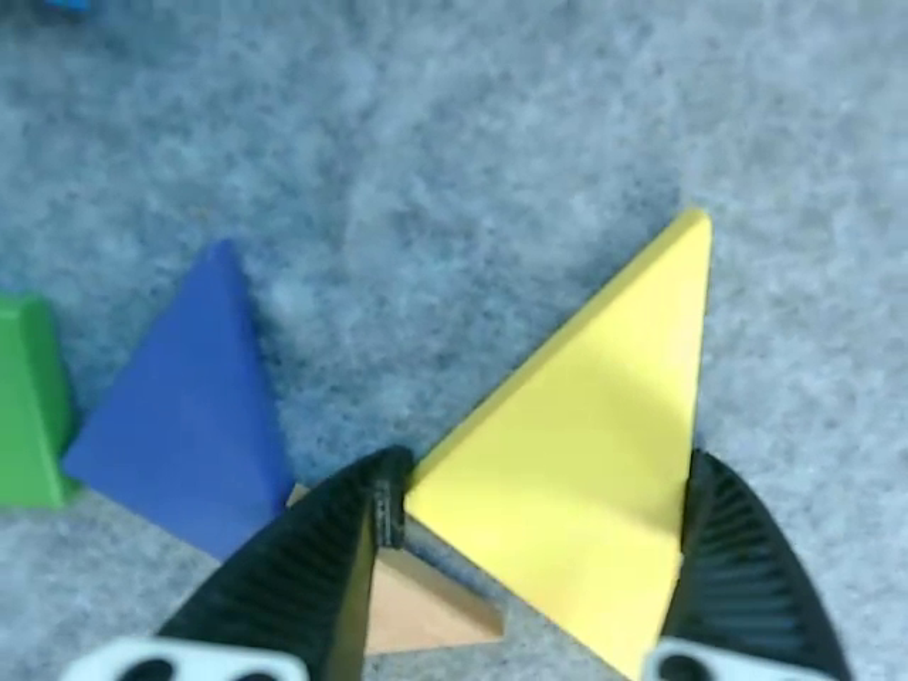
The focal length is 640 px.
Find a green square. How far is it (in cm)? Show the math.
Position in the image: (29, 410)
Endpoints: (39, 295), (39, 507)
Size in pixels = 507 - 295 = 212 px
Physical size ≈ 3.6 cm
Distance = focal length × physical size / size in pixels = 640 × 3.6 / 212 = 10.9 cm
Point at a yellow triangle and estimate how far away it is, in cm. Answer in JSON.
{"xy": [580, 498], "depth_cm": 10.9}
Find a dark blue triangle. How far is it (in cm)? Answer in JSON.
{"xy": [185, 410], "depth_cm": 10.1}
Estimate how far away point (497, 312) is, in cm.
10.4
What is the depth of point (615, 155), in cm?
9.4
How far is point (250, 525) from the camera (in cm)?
10.7
